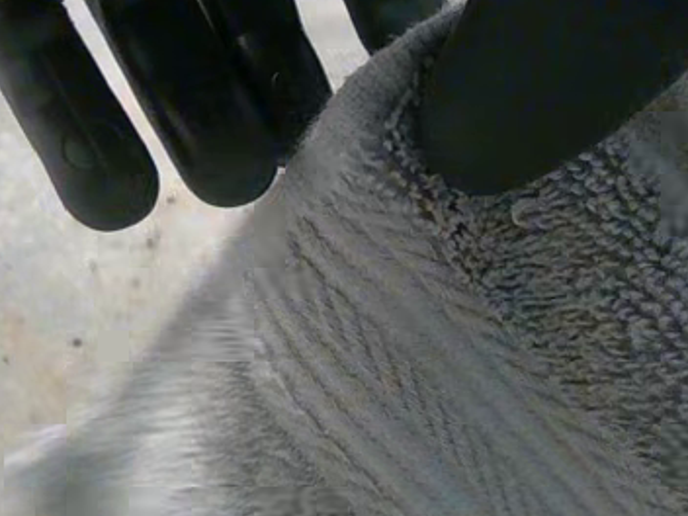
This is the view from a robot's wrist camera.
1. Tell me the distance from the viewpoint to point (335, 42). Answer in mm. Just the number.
709
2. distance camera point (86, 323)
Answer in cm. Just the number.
63.4
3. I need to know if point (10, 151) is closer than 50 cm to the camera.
No
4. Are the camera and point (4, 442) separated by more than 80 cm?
No
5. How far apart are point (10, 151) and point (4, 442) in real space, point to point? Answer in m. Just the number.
0.275
